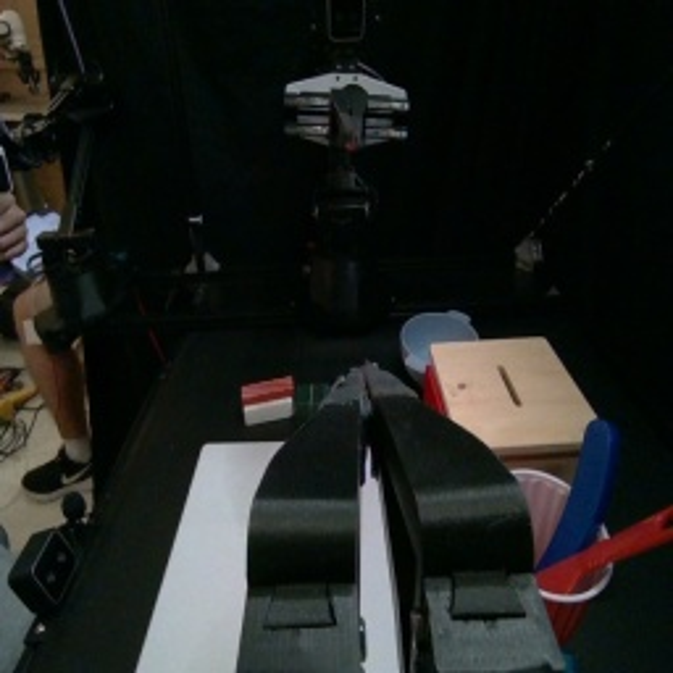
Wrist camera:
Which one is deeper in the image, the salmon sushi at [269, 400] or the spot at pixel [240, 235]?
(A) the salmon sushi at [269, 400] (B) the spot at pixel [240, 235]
(B) the spot at pixel [240, 235]
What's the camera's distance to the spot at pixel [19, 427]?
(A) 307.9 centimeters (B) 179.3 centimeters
(B) 179.3 centimeters
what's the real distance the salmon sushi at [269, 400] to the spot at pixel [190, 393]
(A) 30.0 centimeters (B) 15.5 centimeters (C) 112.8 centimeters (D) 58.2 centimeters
(B) 15.5 centimeters
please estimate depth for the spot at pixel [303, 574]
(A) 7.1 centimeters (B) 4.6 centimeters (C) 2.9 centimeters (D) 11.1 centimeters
(A) 7.1 centimeters
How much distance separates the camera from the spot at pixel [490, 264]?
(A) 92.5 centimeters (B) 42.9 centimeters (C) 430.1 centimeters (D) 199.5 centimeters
(A) 92.5 centimeters
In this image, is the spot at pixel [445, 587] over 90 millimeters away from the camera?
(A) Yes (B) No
(B) No
